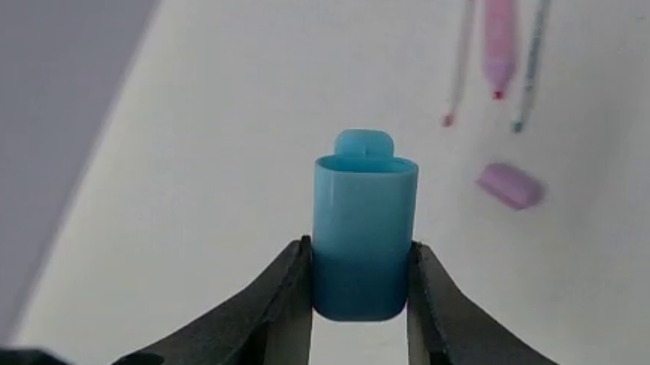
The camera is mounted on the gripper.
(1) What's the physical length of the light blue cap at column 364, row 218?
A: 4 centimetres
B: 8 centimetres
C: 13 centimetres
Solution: A
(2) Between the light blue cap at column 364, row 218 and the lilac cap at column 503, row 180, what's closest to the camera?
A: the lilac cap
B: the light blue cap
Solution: B
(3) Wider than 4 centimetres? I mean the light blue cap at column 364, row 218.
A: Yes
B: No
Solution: B
